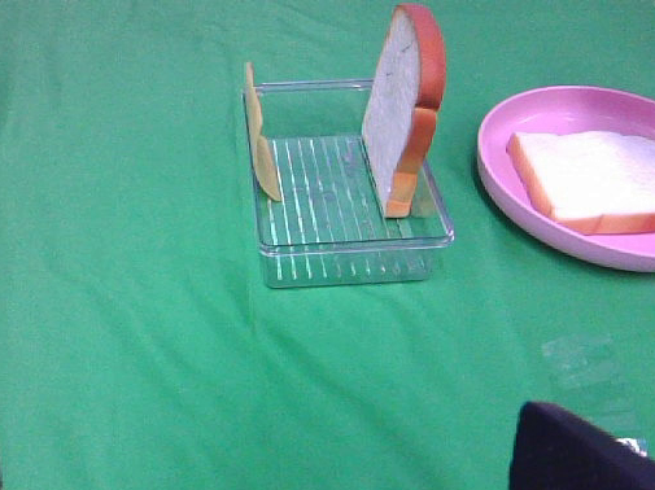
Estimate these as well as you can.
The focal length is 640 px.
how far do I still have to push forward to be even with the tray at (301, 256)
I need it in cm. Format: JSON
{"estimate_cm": 31.7}
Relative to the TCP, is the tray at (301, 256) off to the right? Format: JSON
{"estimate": true}
